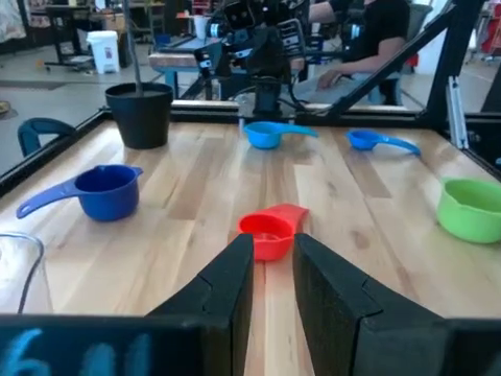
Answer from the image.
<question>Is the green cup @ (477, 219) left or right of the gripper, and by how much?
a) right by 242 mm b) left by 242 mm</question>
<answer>a)</answer>
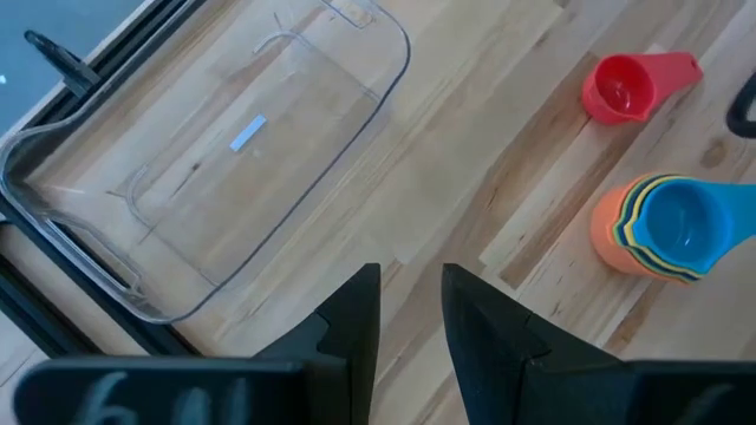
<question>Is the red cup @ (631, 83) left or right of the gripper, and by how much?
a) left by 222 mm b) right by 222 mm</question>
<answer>b)</answer>
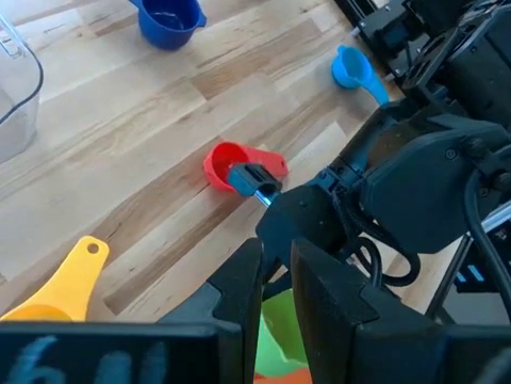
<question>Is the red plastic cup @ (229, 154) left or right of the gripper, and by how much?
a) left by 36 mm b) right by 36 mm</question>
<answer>a)</answer>
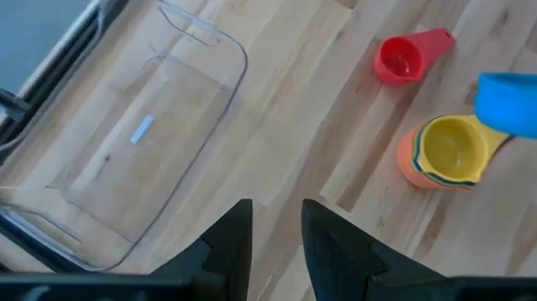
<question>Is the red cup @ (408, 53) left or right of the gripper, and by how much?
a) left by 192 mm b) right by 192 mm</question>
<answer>b)</answer>
